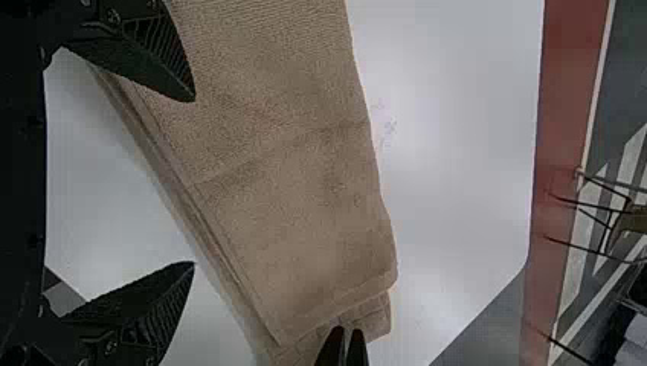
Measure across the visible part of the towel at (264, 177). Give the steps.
Real size ~ 18.2 cm
Endpoints: (168, 198), (374, 155)
Apparent size = sqrt((374 - 168)**2 + (198 - 155)**2) = 210 px
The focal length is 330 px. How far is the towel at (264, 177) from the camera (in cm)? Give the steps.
Depth = focal length * real size / apparent size = 330 * 18.2 / 210 = 28.6 cm
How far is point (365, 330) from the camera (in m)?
0.413
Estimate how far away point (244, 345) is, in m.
0.340
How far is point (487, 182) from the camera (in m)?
0.502
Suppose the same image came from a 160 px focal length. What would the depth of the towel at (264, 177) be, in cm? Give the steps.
Depth = focal length * real size / apparent size = 160 * 18.2 / 210 = 13.9 cm
